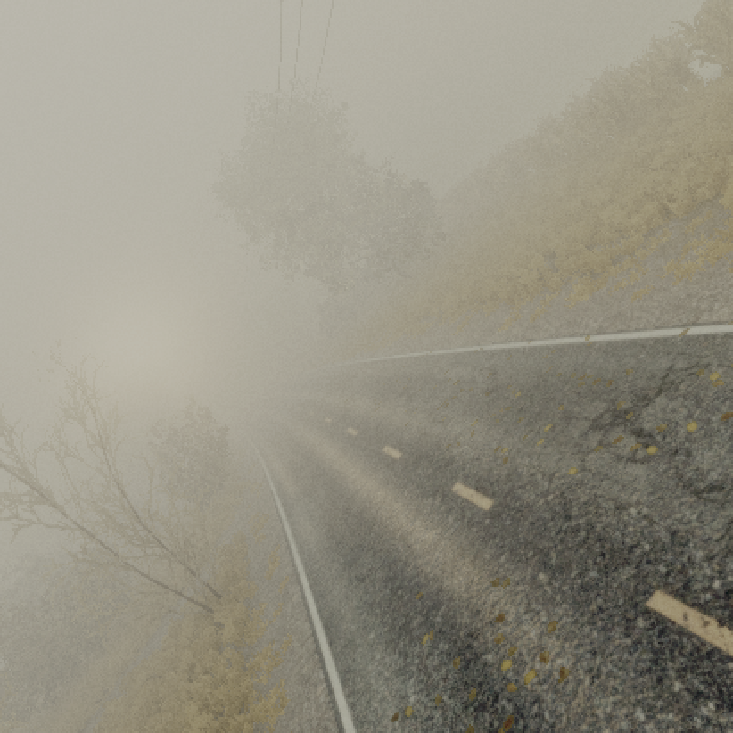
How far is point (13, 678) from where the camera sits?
1084 inches

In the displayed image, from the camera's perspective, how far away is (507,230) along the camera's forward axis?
924 inches

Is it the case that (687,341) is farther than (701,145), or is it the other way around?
(701,145)

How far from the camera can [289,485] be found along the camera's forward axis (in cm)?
2207

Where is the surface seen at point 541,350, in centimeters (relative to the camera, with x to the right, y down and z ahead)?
(352, -42, 1245)

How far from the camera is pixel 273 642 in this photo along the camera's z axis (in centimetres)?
1317

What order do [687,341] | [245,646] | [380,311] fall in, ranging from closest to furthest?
1. [687,341]
2. [245,646]
3. [380,311]

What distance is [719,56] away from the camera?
52.6 ft

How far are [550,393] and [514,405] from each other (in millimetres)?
903

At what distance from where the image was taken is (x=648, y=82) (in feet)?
59.1

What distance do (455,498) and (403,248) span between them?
24624 millimetres

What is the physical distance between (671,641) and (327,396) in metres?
24.3

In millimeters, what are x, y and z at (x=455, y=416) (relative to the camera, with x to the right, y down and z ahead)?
(1896, 1021, 13346)

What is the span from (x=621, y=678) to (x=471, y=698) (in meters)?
1.90

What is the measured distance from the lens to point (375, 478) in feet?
48.0

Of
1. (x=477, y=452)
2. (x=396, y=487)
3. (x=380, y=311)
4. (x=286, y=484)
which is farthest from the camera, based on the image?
(x=380, y=311)

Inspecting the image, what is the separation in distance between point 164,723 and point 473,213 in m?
29.2

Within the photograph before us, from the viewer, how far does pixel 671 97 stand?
17.4 meters

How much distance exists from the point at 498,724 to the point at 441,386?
9872 mm

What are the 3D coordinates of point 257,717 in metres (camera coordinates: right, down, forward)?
(-2.08, 6.35, 11.21)
